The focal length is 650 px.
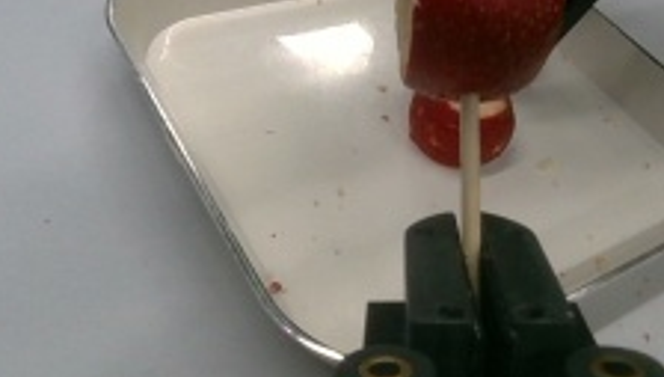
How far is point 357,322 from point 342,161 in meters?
0.05

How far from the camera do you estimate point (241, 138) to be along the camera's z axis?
0.18 m

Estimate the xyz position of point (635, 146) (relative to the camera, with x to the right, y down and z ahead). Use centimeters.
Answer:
(9.6, -1.3, 19.6)

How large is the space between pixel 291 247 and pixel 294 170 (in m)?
0.03

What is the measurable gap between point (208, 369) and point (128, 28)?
104 mm

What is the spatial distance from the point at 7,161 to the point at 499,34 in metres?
0.14

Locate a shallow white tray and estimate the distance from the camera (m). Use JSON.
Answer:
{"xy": [211, 54], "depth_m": 0.202}

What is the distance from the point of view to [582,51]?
22.0 cm

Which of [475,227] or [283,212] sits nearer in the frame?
[475,227]

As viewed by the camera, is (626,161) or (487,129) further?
(626,161)

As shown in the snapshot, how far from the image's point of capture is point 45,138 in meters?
0.18

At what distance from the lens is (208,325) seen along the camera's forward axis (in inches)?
5.65

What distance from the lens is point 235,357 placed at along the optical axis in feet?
0.46

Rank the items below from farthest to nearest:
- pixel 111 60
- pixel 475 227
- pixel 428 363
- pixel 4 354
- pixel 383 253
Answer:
pixel 111 60 → pixel 383 253 → pixel 4 354 → pixel 475 227 → pixel 428 363

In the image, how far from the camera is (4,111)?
0.592 feet

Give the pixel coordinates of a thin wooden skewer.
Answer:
[463,173]

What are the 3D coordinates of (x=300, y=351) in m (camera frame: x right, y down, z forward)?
(-0.007, 0.036, 0.141)

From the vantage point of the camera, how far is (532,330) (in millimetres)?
69

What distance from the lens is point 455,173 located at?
7.03 inches
